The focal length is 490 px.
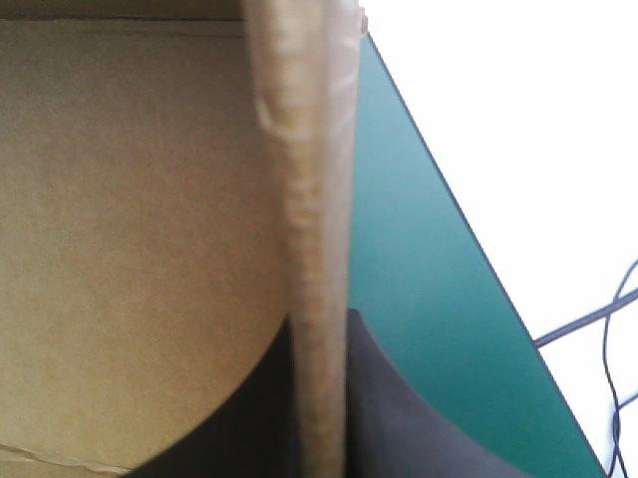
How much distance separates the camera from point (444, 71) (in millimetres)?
278

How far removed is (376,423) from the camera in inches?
2.86

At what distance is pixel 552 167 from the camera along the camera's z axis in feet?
0.932

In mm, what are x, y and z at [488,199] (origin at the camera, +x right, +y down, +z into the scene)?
(98, -9, 283)

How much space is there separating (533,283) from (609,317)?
49mm

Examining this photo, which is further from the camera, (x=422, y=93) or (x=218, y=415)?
(x=422, y=93)

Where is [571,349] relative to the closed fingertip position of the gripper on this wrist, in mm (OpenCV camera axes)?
(146, 45, 167)

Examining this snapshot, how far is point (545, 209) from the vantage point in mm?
285

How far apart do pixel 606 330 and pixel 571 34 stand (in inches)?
6.75

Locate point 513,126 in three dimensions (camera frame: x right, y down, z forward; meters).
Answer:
(0.111, -0.051, 0.282)

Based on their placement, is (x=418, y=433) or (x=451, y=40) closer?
(x=418, y=433)

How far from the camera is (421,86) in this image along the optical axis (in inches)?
10.93

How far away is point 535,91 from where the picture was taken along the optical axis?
0.282 metres

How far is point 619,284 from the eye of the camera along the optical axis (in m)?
0.288

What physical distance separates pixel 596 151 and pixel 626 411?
0.154m

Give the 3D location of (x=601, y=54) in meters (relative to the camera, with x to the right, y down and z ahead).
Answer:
(0.161, -0.092, 0.282)

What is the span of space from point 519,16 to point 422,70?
0.063 metres

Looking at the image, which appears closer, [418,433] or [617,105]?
[418,433]

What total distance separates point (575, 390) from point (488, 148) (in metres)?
0.150

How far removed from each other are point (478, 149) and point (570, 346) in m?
0.127

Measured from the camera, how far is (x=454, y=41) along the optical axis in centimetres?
27.8

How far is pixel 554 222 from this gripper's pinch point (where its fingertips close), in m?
0.214

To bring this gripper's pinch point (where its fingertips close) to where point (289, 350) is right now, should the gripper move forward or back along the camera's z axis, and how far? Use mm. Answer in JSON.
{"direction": "back", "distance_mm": 26}

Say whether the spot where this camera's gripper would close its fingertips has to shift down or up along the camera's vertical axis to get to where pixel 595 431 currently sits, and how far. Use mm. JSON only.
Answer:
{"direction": "down", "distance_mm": 95}

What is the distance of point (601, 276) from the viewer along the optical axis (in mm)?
288
